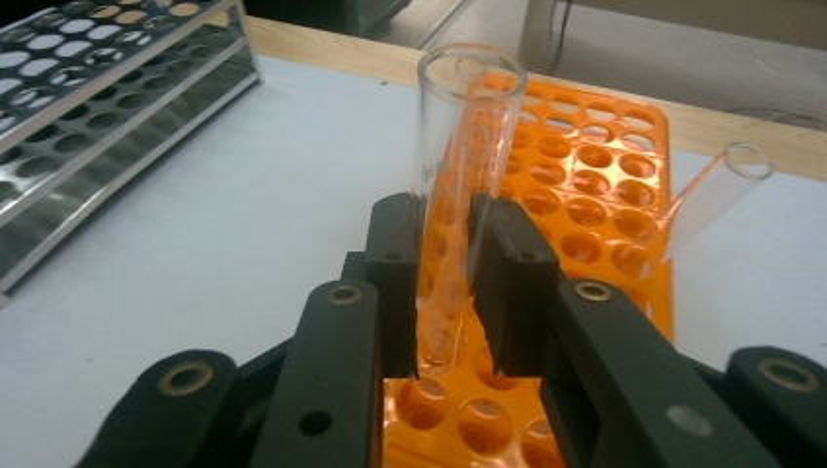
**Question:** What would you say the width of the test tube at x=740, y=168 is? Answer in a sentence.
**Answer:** The physical width of the test tube at x=740, y=168 comes out to 1.5 cm.

